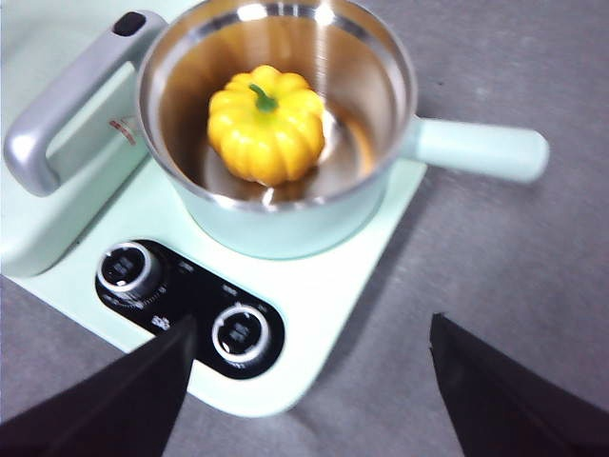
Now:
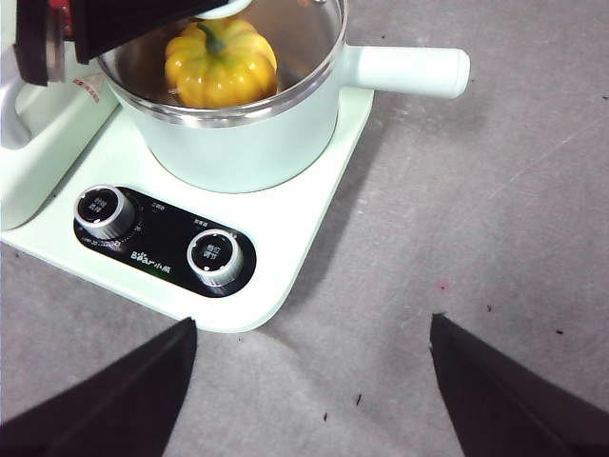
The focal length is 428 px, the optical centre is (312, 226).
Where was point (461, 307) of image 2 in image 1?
hidden
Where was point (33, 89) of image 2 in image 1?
[66, 132]
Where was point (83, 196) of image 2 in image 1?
[108, 254]
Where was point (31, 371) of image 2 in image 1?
hidden
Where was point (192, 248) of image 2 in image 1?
[218, 327]
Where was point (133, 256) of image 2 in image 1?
[154, 321]
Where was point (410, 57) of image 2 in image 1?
[479, 141]
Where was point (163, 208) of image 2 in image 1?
[191, 268]
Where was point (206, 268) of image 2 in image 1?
[231, 350]
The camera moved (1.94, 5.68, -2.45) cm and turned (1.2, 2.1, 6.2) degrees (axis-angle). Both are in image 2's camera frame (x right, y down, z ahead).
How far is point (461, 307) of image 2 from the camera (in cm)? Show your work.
Same point in image 1: hidden, so can't triangulate
Depth by eye ≈ 33.7 cm
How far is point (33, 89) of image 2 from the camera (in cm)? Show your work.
Same point in image 1: (66, 132)
Lens distortion: small
Without the rotation = (66, 132) rotated by (-1.2, -2.1, -6.2) degrees = (37, 168)
Shift in y = 168 - 89 = 79 px
Pixels from centre = 168 - 226 = -58 px
Depth = (focal length × move down - pixels from centre × move ahead) / shift = (428 × 5.68 - (-58) × (-2.45)) / 79 = (2431.04 - 142.1) / 79 = 2288.94 / 79 = 29.0 cm
